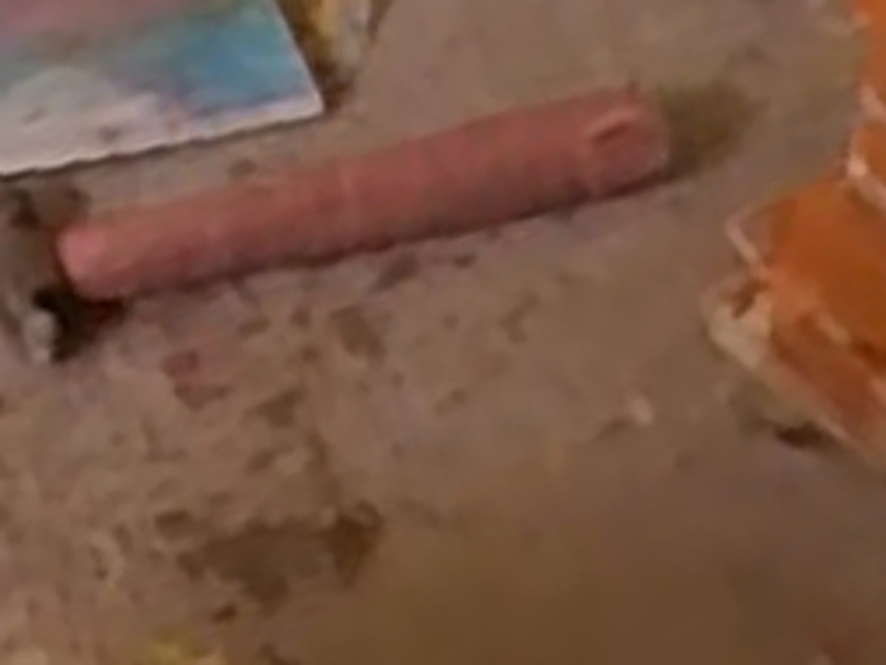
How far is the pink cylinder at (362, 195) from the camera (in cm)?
88.9
